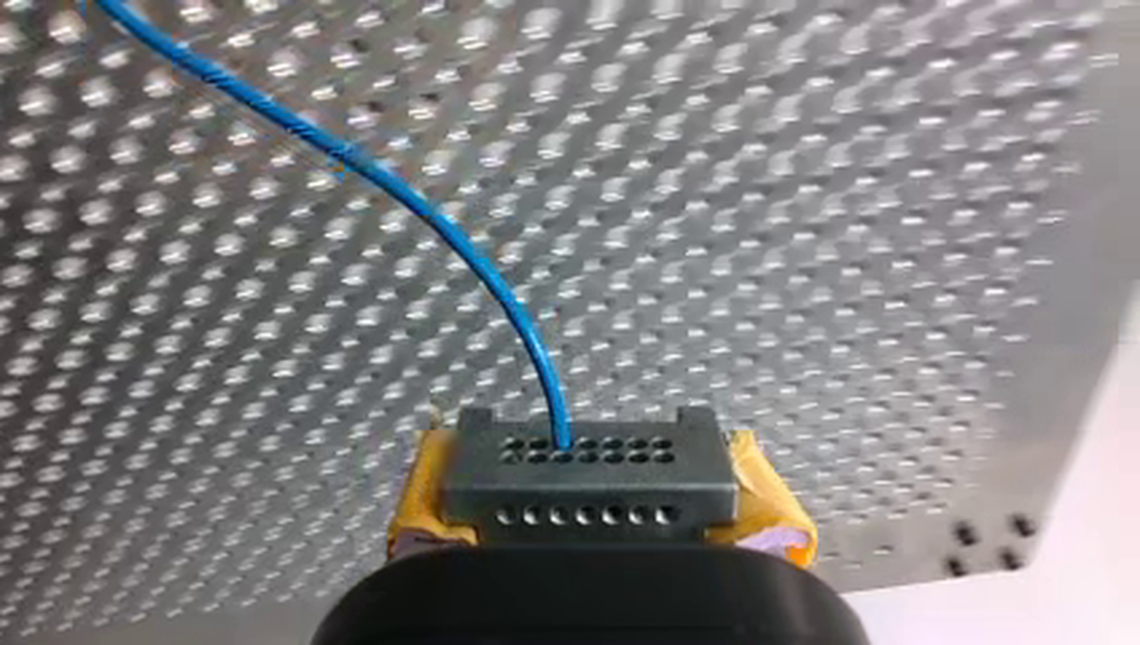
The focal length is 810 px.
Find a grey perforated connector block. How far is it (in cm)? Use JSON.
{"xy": [638, 487], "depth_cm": 11.0}
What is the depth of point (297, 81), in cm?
25.9
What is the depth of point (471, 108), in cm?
26.8
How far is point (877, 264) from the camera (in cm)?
31.9
